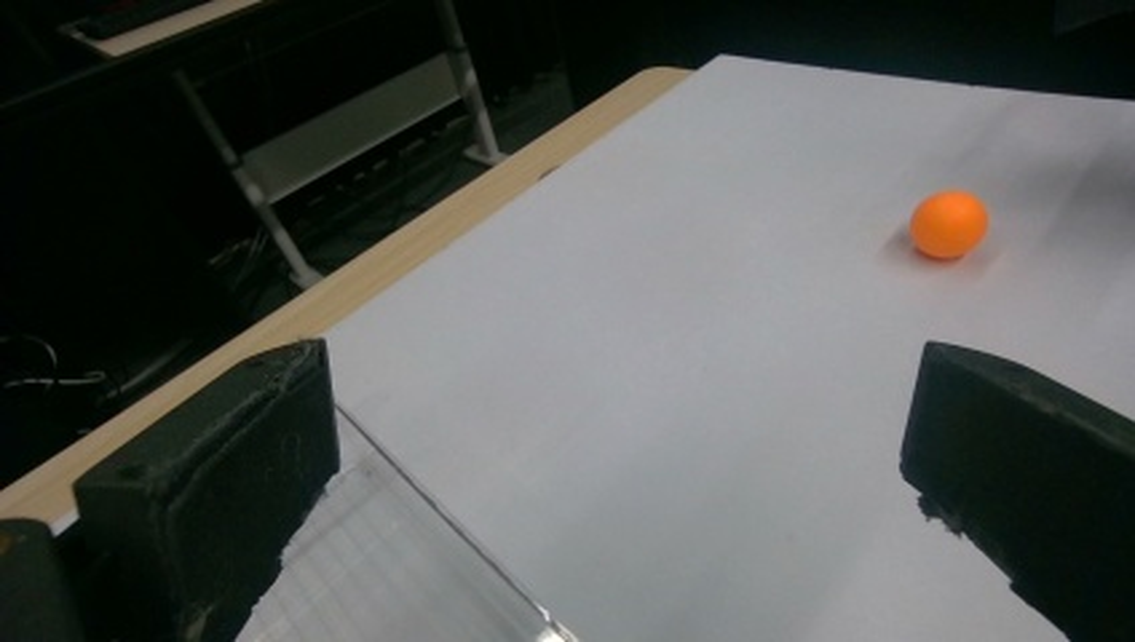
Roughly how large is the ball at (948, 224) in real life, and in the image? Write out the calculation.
Real size ≈ 4.1 cm
Edge pixels: (948, 191), (948, 260)
Apparent size = 260 - 191 = 69 px
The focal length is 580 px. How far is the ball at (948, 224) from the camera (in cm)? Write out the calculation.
Depth = focal length · real size / apparent size = 580 · 4.1 / 69 = 34.5 cm
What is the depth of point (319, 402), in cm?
7.8
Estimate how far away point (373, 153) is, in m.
2.066
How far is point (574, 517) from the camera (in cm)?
28.2
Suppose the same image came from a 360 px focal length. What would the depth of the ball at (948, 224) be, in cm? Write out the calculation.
Depth = focal length · real size / apparent size = 360 · 4.1 / 69 = 21.4 cm
